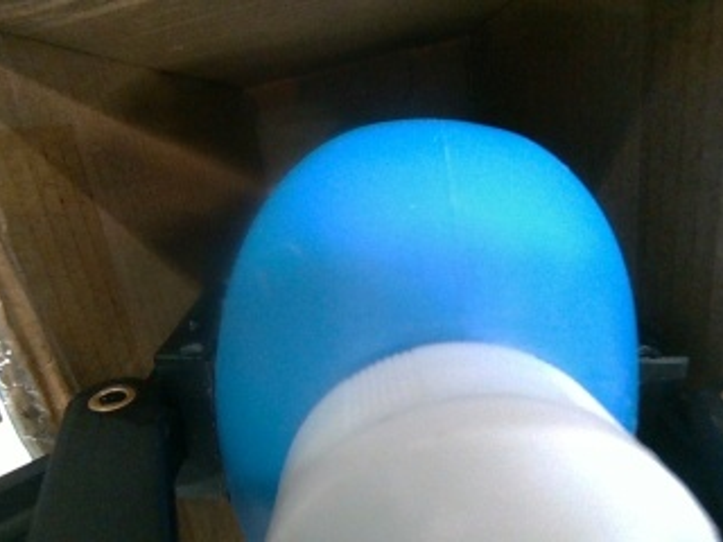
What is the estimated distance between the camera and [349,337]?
66mm

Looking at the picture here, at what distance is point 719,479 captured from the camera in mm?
63

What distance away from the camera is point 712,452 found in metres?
0.065

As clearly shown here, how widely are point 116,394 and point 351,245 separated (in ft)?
0.136

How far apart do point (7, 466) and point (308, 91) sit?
292 millimetres

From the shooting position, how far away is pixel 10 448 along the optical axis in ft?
0.960

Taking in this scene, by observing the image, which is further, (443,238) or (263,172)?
(263,172)

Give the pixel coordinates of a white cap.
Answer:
(480,452)

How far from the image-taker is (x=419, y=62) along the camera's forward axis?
21.2 cm

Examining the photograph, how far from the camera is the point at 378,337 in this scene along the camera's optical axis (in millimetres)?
66

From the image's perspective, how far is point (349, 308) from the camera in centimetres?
6.6

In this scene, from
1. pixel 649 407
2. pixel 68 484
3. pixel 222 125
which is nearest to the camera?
pixel 68 484

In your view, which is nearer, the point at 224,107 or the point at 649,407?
the point at 649,407

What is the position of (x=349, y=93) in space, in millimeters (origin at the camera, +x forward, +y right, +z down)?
(216, -6, -78)

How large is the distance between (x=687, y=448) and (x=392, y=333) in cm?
4.7

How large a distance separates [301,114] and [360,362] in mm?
176

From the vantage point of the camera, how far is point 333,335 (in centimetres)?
6.6

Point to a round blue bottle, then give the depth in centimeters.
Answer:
(434, 258), 6.5 centimeters

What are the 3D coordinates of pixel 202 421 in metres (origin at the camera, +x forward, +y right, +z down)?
(0.078, -0.026, 0.024)
